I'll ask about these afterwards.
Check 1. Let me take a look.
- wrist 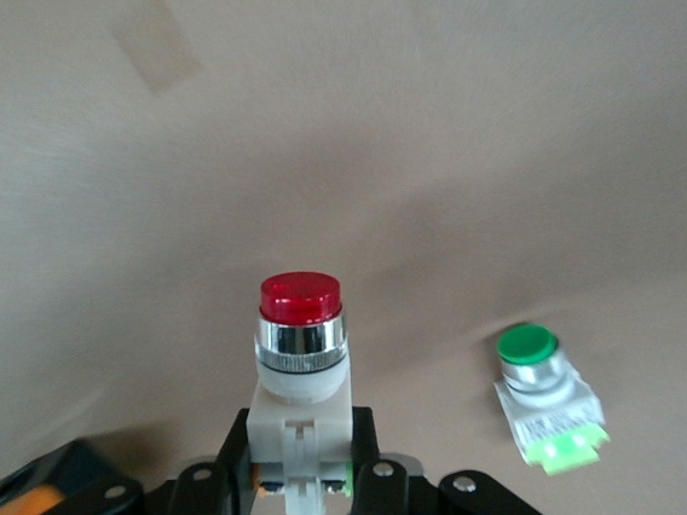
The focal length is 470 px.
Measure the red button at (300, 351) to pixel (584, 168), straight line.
14.0 centimetres
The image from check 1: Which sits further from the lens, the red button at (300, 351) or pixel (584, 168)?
Pixel (584, 168)
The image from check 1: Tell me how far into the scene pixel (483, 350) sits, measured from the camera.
22.3 centimetres
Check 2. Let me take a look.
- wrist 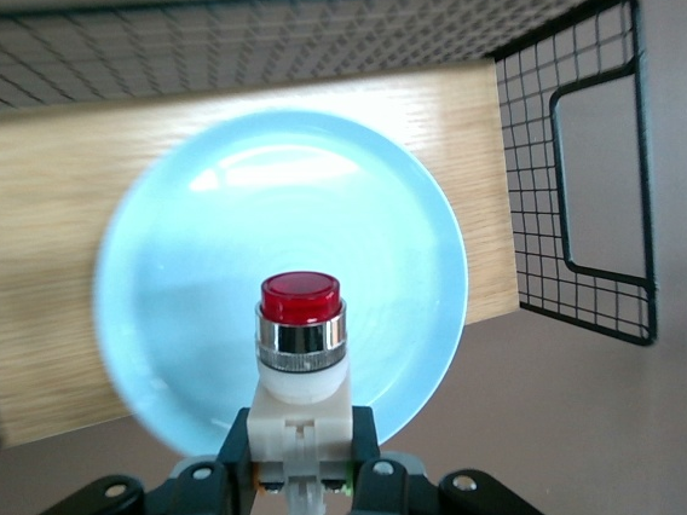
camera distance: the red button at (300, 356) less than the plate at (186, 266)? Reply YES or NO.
YES
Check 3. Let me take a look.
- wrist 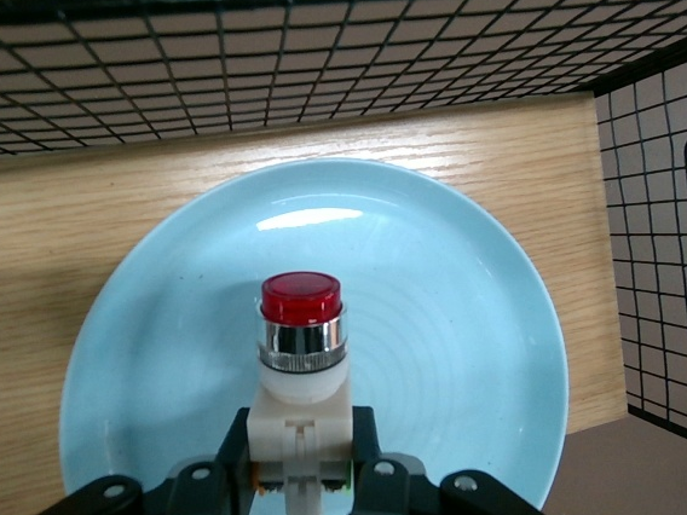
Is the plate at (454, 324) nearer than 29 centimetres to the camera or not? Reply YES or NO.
YES
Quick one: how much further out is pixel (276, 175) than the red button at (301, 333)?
3.2 centimetres
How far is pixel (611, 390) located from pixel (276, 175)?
18.8 centimetres
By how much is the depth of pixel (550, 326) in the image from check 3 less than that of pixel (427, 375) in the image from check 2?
7.7 centimetres
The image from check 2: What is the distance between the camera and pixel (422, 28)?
19.7 centimetres
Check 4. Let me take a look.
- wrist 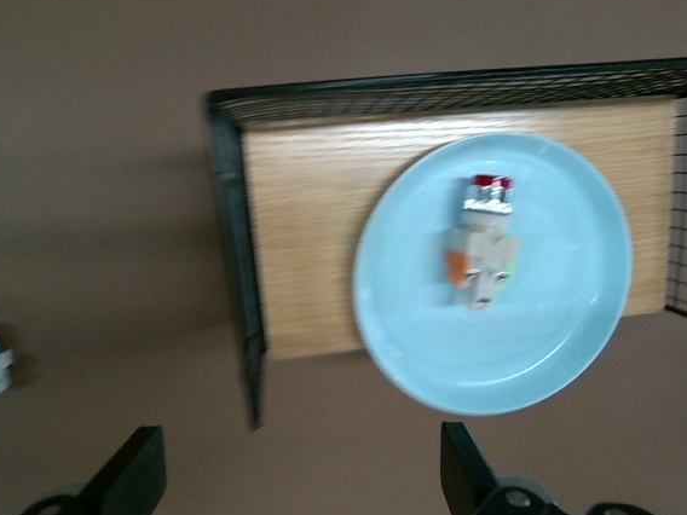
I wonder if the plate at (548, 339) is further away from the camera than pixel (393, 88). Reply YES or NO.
YES
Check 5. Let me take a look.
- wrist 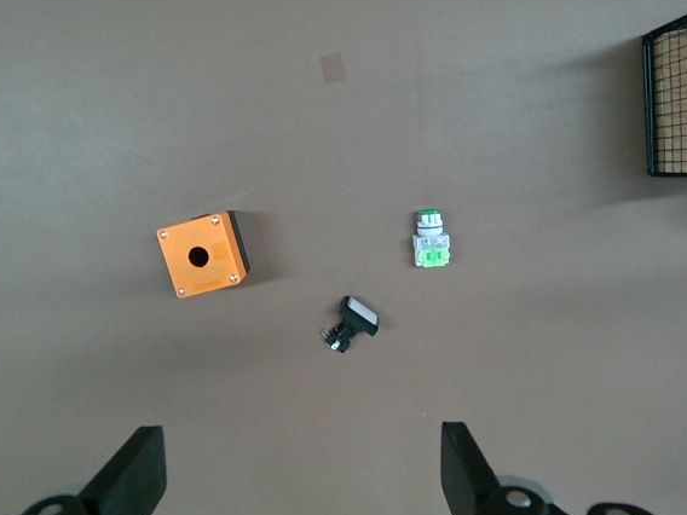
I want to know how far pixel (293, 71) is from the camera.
52.1 centimetres
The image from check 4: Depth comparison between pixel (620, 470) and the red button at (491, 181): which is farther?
Pixel (620, 470)
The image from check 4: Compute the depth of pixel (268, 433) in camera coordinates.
49.5 centimetres
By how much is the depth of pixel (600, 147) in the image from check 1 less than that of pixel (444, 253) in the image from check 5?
34.3 centimetres
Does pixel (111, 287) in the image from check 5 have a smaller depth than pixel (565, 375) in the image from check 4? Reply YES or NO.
NO
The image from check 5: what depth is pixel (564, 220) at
55.6 centimetres
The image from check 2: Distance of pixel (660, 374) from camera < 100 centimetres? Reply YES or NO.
YES
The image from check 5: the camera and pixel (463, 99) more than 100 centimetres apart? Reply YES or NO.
NO
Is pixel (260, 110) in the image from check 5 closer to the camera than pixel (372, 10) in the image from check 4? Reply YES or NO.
NO
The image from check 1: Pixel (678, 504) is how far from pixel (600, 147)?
21.1 centimetres
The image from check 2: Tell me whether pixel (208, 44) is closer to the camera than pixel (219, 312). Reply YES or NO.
YES
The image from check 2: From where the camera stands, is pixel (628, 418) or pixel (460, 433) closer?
Pixel (460, 433)
